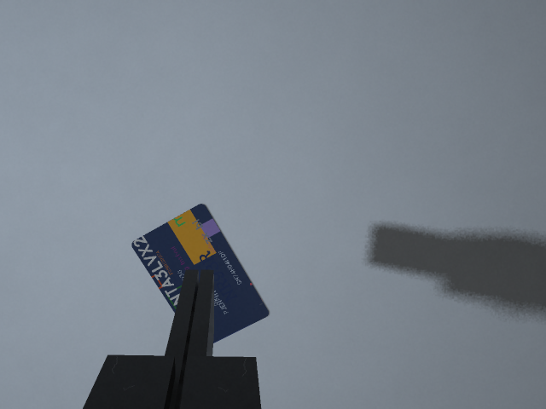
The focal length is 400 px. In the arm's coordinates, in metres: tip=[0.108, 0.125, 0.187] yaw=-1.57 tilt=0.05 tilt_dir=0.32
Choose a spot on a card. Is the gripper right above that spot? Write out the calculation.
Card: at (200, 251)
Where the gripper would land: (215, 220)
Error right in the picture: about -0.010 m
Error up in the picture: about -0.020 m
Picture right, in the arm's axes = (cos(yaw), sin(yaw)) = (cos(-1.57), sin(-1.57)) = (0.001, -1.000)
Picture up, in the arm's axes = (-sin(yaw), cos(yaw)) = (1.000, 0.001)
Move = error right * picture right + error up * picture up = -0.010 * (0.001, -1.000) + (-0.020) * (1.000, 0.001) = (-0.020, 0.010) m
Target = tip + move = (0.108, 0.125) + (-0.020, 0.010) = (0.088, 0.135) m
Length of the move = sqrt((-0.020)^2 + 0.010^2) = 0.022 m
Lined up (within 0.02 m)? 0.022 >= 0.02, so no
